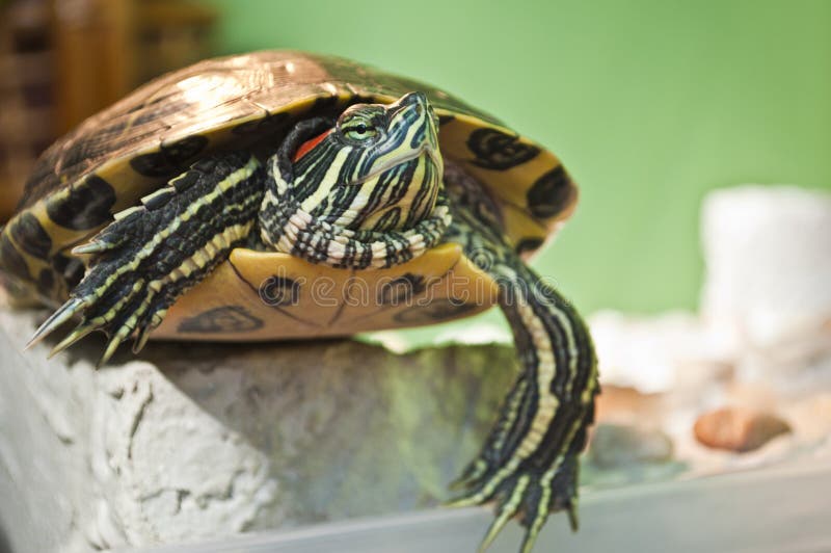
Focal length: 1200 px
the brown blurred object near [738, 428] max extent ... 32 millimeters
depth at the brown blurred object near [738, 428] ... 395 millimeters
